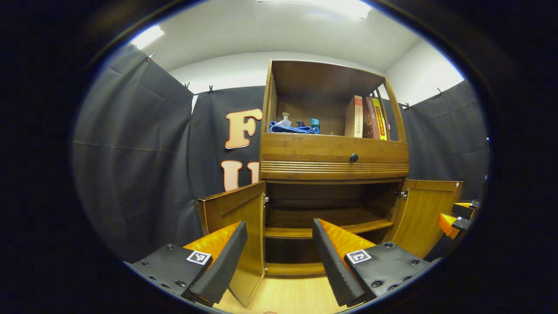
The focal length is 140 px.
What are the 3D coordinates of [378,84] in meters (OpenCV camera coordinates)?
(0.589, -0.497, 0.562)

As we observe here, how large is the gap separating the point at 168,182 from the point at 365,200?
4.007ft

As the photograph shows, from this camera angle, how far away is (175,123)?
0.775m

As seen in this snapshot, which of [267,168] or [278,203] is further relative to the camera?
[278,203]

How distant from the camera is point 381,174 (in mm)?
370

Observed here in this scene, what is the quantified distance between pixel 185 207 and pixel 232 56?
187.0 centimetres

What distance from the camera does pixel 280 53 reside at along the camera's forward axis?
121.0 centimetres

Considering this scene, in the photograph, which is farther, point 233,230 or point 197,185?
point 197,185

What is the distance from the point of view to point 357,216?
0.551m

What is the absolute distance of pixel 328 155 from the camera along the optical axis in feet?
1.261

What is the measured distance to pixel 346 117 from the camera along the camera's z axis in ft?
2.371

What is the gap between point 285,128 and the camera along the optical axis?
0.491 m

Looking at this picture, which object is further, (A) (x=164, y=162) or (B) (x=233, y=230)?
(A) (x=164, y=162)

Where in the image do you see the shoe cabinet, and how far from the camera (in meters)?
(333, 157), 0.383 meters

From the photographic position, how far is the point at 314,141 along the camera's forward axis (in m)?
0.391

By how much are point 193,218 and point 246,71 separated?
1589mm

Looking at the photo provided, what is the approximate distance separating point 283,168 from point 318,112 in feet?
1.964

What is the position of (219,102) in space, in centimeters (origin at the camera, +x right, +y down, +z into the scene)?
(-50.6, -54.1, 102.3)
